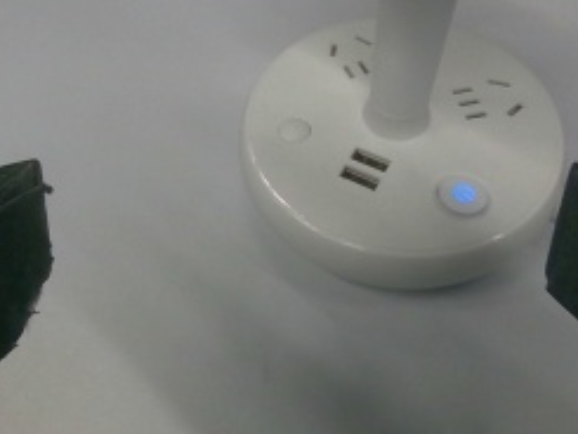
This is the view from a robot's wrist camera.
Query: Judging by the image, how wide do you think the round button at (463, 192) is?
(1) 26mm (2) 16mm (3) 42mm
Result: (2) 16mm
